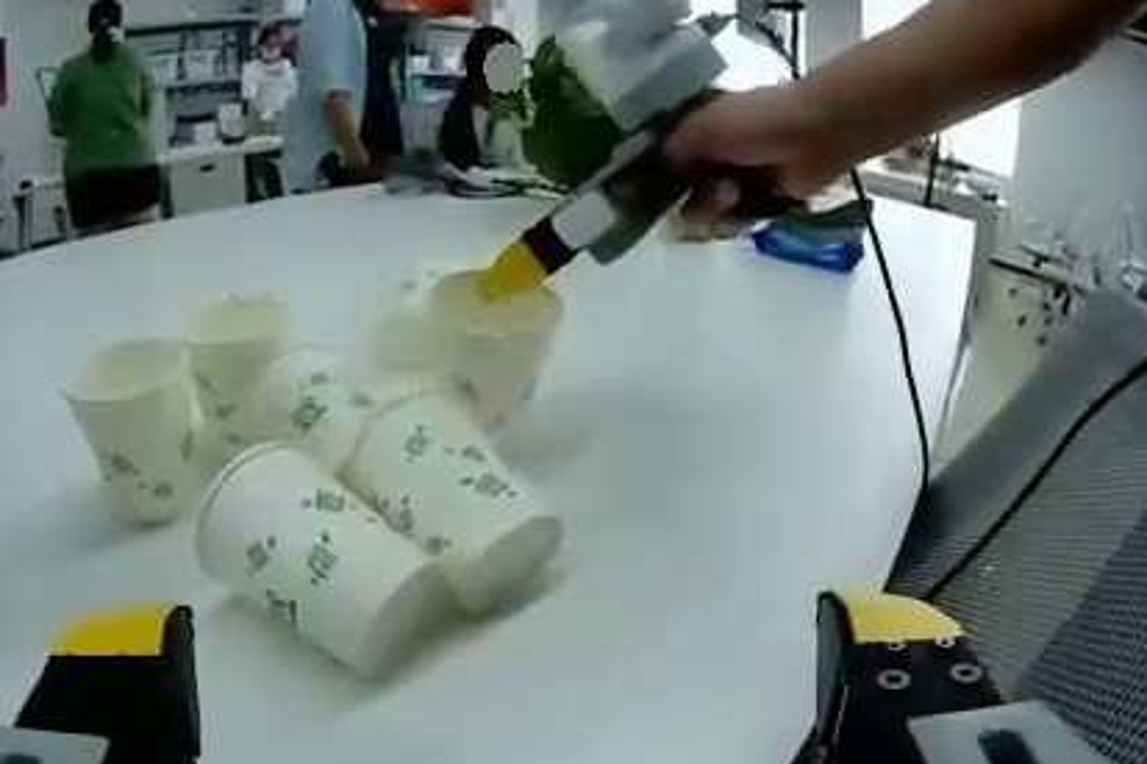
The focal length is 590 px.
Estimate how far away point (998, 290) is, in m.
3.331
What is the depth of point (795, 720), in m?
0.171
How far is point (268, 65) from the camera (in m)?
3.814
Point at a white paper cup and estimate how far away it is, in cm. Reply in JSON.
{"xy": [423, 465], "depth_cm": 23.9}
